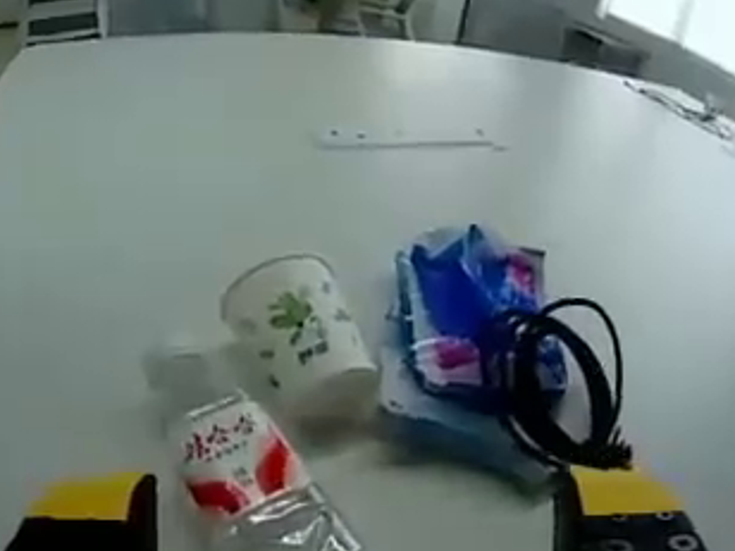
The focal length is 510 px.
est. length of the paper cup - 9.6 cm
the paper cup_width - 5.9 cm
